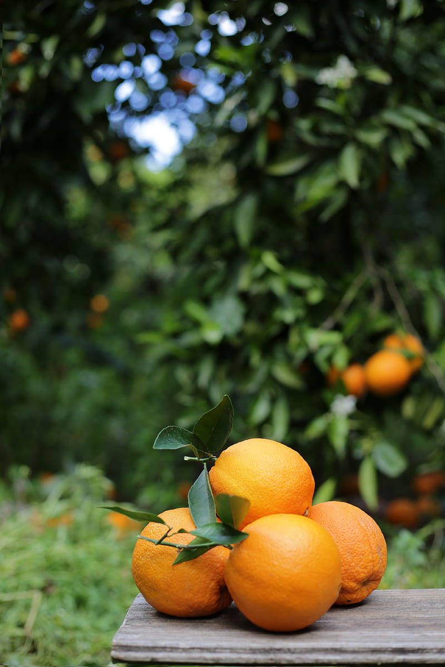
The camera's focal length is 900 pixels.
Looking at this photo, what's the depth of the green stem seen at (177,544)? No need to be exact.
Answer:
61 centimetres.
Is the gap between the camera and pixel (233,571) smaller than 90 centimetres? Write 1 for yes and 0 for no.
Answer:
1
Find the distance between the leafy sprig seen at (200,489) and the camera. No need to be exact.
Answer:
64 centimetres.
